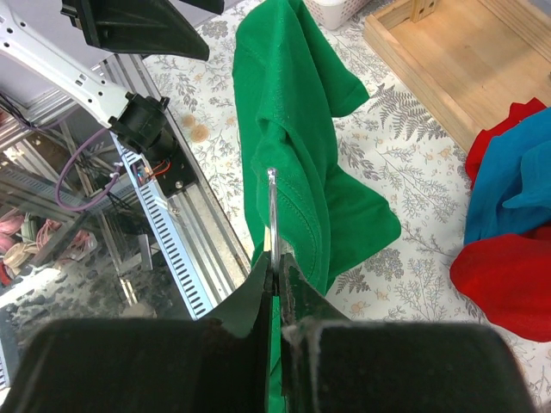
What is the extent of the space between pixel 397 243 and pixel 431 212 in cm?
7.8

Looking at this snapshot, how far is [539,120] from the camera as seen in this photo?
514 millimetres

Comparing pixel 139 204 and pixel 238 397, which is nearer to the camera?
pixel 238 397

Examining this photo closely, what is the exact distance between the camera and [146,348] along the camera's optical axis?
3.3 cm

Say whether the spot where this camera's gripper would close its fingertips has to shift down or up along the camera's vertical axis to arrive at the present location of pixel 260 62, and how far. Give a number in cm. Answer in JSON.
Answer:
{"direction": "up", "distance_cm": 13.1}

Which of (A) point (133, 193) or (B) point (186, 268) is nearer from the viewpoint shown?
(B) point (186, 268)

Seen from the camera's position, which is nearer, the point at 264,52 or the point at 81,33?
the point at 264,52

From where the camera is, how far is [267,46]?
0.247 meters

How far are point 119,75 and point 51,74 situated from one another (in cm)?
31.6

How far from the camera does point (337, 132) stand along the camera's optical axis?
62.3 centimetres

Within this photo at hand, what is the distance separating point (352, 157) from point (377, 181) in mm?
63

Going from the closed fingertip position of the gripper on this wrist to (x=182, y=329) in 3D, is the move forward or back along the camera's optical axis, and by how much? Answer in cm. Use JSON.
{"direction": "back", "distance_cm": 11.6}

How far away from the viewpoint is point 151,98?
54.9cm

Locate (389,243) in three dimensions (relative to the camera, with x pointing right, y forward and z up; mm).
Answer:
(178, 538, -54)

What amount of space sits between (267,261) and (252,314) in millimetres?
45

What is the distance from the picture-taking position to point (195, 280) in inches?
22.97

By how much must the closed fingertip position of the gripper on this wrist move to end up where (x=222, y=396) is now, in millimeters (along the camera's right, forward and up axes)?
(-6, -112, -2)

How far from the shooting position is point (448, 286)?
0.515m

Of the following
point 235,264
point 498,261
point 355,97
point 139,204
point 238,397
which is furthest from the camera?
point 139,204

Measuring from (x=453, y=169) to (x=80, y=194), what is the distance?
709 mm

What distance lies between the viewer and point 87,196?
2.219ft

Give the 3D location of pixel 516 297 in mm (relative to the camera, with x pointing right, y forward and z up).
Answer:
(239, 335, -87)

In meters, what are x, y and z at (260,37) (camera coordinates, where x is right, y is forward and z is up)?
(-0.013, 0.250, 0.129)

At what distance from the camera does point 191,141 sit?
2.199ft

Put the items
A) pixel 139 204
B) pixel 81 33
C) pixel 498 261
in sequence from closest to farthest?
pixel 498 261
pixel 139 204
pixel 81 33

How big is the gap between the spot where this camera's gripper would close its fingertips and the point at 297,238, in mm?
44

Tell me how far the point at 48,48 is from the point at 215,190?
320 mm
